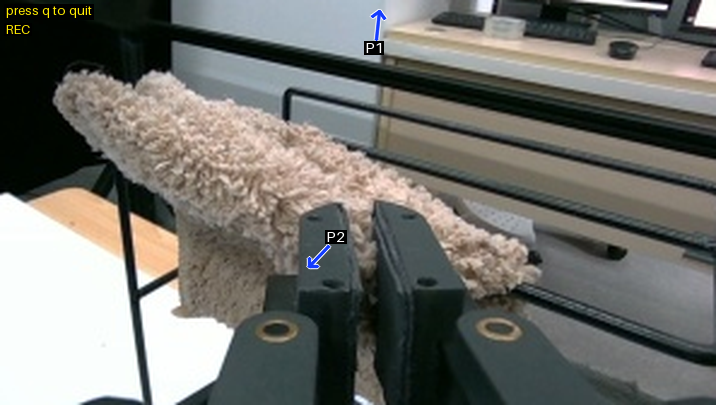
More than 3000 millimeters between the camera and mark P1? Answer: No
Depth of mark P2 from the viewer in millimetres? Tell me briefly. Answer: Roughly 82 millimeters from the viewpoint.
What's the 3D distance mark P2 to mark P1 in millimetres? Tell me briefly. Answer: 1405 millimeters
